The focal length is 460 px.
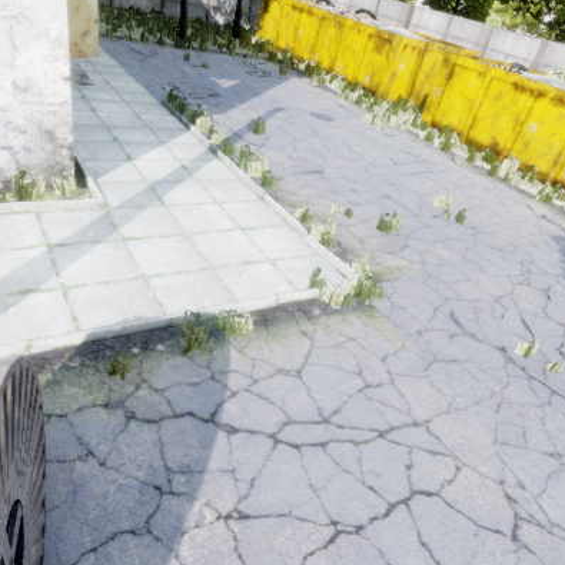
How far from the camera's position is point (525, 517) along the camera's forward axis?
4348mm

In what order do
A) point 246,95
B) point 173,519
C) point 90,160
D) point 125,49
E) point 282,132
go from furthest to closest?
point 125,49 → point 246,95 → point 282,132 → point 90,160 → point 173,519

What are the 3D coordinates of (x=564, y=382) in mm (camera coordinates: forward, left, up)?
(6187, -3843, -1371)

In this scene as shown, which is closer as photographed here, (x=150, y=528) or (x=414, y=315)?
(x=150, y=528)

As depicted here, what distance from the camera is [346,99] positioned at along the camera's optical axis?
61.5ft

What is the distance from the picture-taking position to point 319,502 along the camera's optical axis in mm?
4026

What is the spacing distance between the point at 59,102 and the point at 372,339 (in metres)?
5.78

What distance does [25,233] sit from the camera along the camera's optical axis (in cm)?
646

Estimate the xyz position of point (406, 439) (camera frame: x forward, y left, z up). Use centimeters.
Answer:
(483, -133, -168)

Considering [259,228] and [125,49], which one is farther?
[125,49]

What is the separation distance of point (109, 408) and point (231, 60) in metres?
19.4

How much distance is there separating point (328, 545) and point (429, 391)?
2.45 metres

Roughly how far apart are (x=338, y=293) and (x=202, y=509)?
3.84m

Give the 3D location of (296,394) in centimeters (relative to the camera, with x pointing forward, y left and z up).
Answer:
(504, -16, -124)

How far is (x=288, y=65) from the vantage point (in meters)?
22.5

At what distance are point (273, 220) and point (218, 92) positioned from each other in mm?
9016

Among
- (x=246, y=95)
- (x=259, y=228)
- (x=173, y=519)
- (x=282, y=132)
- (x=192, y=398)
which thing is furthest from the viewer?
(x=246, y=95)

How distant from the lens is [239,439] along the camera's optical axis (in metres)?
4.40

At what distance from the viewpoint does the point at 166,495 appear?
3.79 meters

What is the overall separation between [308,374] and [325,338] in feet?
2.46

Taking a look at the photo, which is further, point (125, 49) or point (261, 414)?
point (125, 49)

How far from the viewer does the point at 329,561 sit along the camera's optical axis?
3.63 m

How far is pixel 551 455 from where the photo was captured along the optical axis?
16.7ft
